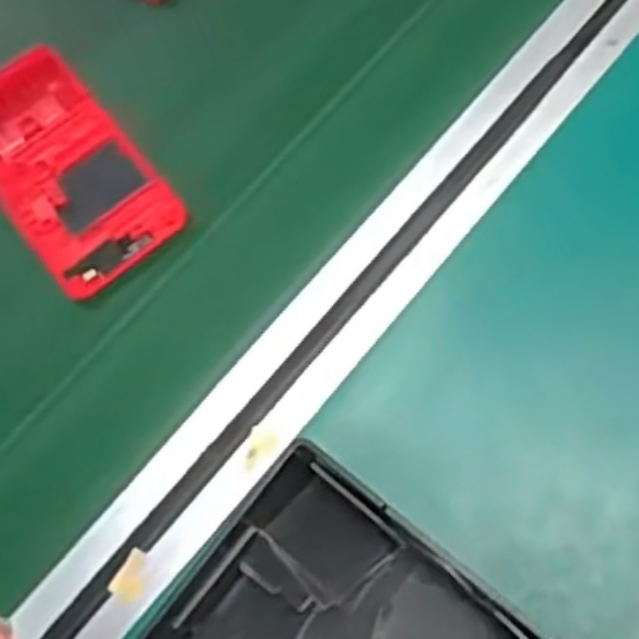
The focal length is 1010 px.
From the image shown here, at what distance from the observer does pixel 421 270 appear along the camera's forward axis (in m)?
0.427

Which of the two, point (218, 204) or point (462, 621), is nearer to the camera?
point (462, 621)

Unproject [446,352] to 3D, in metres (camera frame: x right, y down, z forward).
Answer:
(0.052, 0.013, 0.414)

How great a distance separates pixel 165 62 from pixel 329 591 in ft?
0.843

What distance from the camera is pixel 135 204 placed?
17.97 inches

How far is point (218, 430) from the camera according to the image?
0.423 meters

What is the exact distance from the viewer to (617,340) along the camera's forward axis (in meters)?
0.415

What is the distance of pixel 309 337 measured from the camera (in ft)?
1.416

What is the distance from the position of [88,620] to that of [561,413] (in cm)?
19.9

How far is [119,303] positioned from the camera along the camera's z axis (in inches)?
17.81

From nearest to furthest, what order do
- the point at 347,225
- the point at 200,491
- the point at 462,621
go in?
1. the point at 462,621
2. the point at 200,491
3. the point at 347,225

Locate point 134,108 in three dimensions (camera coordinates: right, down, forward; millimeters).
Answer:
(-86, -99, 471)

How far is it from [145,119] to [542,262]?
0.193 metres

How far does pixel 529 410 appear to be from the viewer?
1.340ft

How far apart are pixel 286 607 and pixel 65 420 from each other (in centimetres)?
13.1

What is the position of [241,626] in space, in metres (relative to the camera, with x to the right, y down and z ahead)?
(-0.027, 0.108, 0.373)

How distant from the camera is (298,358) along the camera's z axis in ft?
1.407

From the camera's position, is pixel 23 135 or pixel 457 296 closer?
pixel 457 296

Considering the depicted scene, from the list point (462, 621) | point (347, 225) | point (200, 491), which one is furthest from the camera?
point (347, 225)

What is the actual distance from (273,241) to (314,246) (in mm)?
18

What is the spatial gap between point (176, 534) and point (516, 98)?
23.6 cm

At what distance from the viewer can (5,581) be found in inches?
16.66

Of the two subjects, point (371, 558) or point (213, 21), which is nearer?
point (371, 558)
